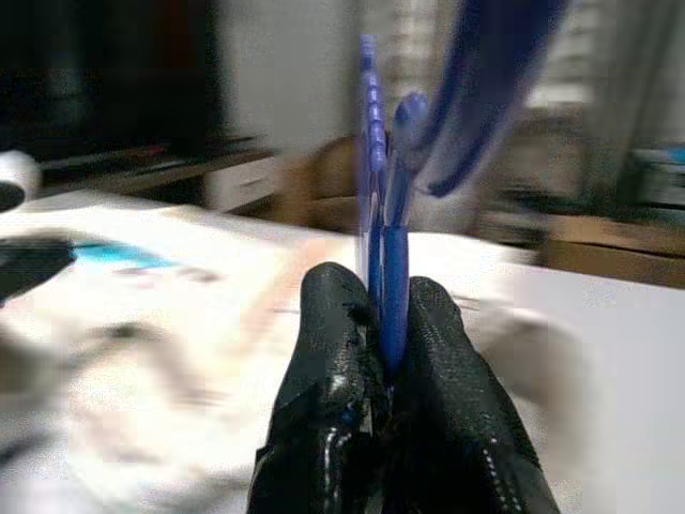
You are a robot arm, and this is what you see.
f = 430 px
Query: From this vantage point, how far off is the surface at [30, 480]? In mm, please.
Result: 272 mm.
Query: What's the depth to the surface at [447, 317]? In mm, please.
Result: I'd say 76 mm.
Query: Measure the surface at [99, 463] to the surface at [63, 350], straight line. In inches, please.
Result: It comes to 3.1 in.
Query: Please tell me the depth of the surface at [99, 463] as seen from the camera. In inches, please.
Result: About 9.1 in from the camera.
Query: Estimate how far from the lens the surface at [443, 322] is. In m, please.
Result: I'd estimate 0.074 m.
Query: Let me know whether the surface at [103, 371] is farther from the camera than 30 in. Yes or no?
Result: no
